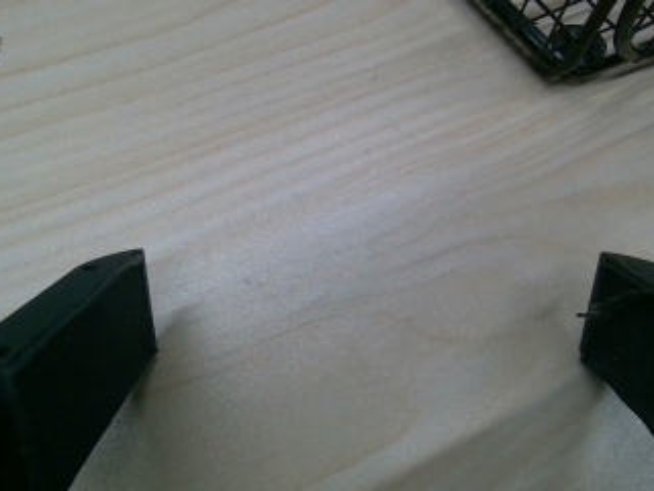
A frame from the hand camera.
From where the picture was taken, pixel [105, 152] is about 12.3 cm away.
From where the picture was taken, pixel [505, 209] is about 11.3 cm away.
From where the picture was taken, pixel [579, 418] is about 9.2 cm away.
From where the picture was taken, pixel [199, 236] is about 11.1 cm away.
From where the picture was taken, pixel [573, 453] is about 8.9 cm away.
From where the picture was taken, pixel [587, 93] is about 12.9 cm away.
